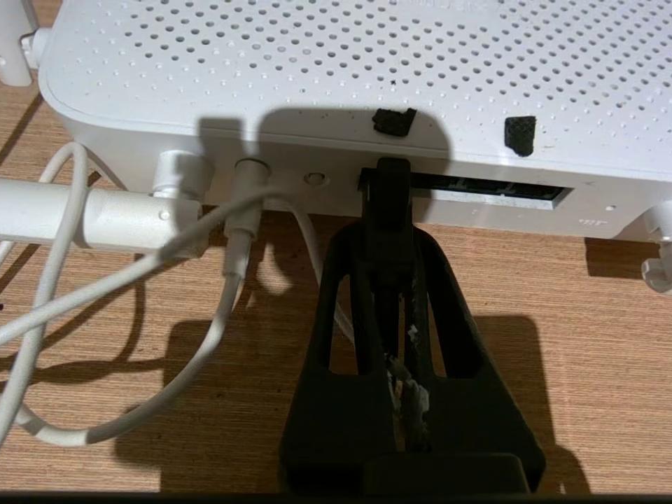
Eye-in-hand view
Need the farther of the dark port strip located at [490, 191] and the spot at pixel [156, 311] from the camera. Tell me briefly.

Farther: the spot at pixel [156, 311]

Need the farther of the spot at pixel [420, 22] and the spot at pixel [270, 227] from the camera. Tell me briefly.

Farther: the spot at pixel [270, 227]

Need the farther of the spot at pixel [34, 397] and the spot at pixel [25, 124] from the camera. Tell me briefly.

Farther: the spot at pixel [25, 124]

What's the camera's distance to the spot at pixel [590, 398]? Report lengths in m. Tell me briefly.

Estimated at 0.134 meters.

Report the point-to-point distance between the dark port strip located at [490, 191] and the spot at pixel [156, 311]. Report lengths in m. Tell me briefly.

approx 0.099 meters

